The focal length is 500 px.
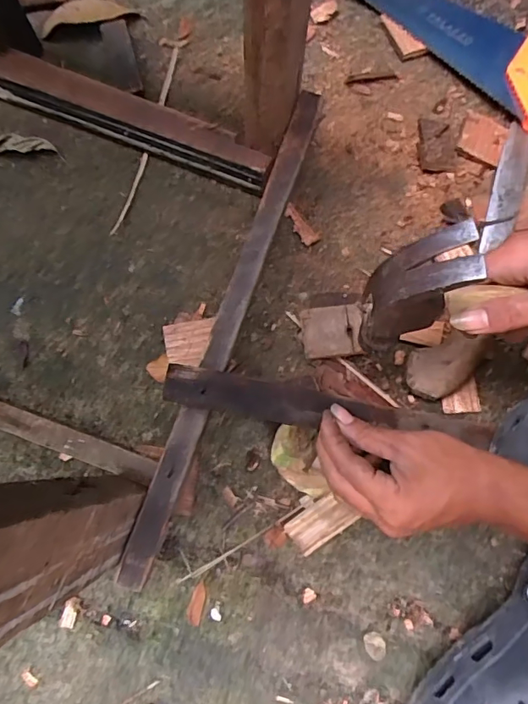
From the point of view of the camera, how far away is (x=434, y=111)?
1.856ft

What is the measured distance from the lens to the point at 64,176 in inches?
21.58

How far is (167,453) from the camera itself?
0.40m

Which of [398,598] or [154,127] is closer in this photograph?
[398,598]

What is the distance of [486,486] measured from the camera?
0.33m

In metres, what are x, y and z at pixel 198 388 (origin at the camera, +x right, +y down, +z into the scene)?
(-0.050, 0.028, 0.386)

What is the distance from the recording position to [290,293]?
0.51 metres

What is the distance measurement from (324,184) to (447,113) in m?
0.16

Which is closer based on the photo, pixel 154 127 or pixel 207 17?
pixel 154 127

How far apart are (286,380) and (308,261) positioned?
12.8 cm

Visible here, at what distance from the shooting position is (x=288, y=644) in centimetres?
43.7

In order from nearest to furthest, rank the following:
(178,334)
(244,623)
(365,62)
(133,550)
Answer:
(133,550) → (244,623) → (178,334) → (365,62)

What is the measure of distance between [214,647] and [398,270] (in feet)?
1.16

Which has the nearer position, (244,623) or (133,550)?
(133,550)

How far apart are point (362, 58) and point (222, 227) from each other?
26.3cm

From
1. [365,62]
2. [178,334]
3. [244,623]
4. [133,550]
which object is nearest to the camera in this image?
[133,550]

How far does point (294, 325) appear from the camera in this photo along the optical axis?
1.651 feet

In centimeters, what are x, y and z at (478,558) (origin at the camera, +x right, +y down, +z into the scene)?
(19.4, 18.7, 45.6)

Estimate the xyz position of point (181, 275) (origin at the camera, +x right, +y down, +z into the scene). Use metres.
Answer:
(-0.085, -0.079, 0.521)

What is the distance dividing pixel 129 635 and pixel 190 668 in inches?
2.41

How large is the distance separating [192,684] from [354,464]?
25.4 centimetres

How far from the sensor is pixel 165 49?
58.1 cm

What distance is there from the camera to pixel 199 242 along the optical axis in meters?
0.53
